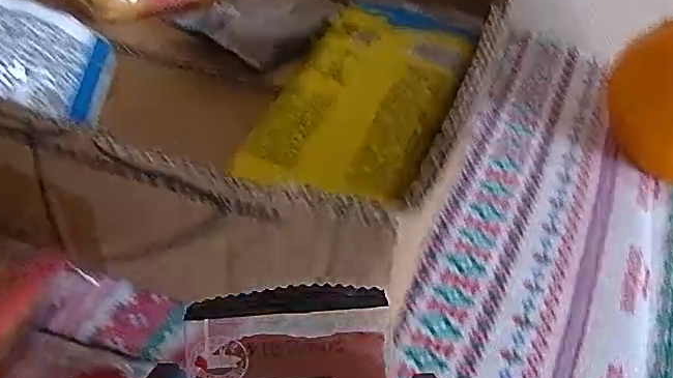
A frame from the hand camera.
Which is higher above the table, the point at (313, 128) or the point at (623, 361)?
It's the point at (313, 128).
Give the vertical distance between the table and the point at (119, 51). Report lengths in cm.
It's 1.9 centimeters up.
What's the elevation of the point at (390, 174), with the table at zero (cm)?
It's 3.1 centimeters up.
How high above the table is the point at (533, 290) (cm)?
Its height is 0.0 centimeters.
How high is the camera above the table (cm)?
The camera is at 21.5 centimeters.
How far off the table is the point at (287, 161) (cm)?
Its height is 2.8 centimeters.
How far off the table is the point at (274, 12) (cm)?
It's 3.9 centimeters up.
